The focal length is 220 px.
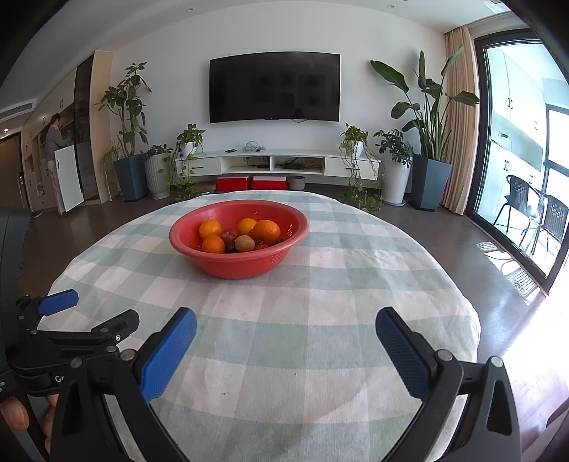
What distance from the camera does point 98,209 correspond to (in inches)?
80.18

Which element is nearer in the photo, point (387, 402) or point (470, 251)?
point (387, 402)

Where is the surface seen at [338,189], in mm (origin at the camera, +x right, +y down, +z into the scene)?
(559, -604, 2196)

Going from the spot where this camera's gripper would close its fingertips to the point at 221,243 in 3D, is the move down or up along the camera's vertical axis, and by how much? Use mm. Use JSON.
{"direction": "up", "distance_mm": 42}

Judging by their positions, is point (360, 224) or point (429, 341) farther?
point (360, 224)

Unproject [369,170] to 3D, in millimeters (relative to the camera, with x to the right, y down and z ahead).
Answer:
(777, -712, 1816)

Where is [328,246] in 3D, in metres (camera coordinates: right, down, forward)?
(0.072, -0.001, 0.356)

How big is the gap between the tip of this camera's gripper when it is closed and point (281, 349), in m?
0.09

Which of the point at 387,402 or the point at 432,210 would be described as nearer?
the point at 387,402

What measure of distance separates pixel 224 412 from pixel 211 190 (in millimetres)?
2245

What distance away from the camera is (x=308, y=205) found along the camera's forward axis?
52.7 centimetres

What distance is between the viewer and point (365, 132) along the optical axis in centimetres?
173.0

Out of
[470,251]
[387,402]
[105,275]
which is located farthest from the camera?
[470,251]

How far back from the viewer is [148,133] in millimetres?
1988

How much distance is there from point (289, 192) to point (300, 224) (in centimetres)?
32.9

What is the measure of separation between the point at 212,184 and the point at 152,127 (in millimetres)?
1111

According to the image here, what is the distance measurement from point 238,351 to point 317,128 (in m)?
2.27

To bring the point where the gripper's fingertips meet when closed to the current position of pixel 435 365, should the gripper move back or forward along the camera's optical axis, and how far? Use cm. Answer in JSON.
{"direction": "back", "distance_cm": 7.3}

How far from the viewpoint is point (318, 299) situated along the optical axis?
250 millimetres

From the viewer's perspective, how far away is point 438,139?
1.50 metres

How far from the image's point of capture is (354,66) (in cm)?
155.9

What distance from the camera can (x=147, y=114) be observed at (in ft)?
6.16

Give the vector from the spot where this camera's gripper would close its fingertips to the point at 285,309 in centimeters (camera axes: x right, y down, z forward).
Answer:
(0.0, 3.3, 10.7)

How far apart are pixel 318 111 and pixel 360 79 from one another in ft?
1.96

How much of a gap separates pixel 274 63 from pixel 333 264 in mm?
2264

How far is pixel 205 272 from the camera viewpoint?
0.29m

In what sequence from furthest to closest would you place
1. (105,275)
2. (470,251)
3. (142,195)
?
1. (142,195)
2. (470,251)
3. (105,275)
